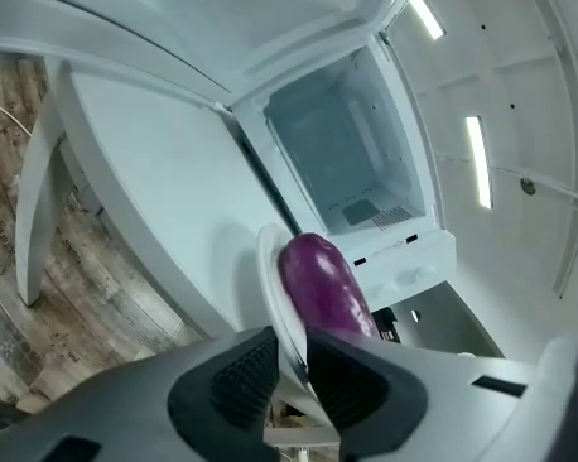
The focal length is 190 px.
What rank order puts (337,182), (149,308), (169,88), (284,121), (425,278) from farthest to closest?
(149,308) → (337,182) → (284,121) → (425,278) → (169,88)

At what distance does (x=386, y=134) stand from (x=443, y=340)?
485.3 cm

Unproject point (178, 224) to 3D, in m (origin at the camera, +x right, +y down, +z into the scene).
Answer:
(-0.062, -0.004, 0.098)

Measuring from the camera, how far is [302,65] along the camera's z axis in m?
0.194

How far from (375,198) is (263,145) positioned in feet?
0.994

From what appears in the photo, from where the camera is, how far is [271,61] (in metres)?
0.162

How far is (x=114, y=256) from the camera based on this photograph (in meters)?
0.626

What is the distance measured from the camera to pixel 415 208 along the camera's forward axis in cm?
30.6

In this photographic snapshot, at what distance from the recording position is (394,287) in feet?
0.992

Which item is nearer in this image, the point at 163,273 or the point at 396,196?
the point at 163,273

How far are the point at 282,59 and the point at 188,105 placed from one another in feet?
0.362

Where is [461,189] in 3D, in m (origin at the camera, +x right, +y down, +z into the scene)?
(3.480, -0.844, 3.024)

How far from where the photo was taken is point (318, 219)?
296 mm

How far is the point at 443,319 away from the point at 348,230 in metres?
4.581

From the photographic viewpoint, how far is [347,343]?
3.15 inches

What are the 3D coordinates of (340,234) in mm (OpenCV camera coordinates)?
(104, 6, 378)

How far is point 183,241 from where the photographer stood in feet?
0.317

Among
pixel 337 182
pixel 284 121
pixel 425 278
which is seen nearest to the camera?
pixel 425 278

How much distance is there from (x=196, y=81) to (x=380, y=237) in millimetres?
324

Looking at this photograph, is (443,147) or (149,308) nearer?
(149,308)

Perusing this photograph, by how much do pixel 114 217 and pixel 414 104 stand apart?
1.106ft

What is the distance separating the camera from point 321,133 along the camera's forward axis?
1.488 feet

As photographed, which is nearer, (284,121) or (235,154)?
(235,154)
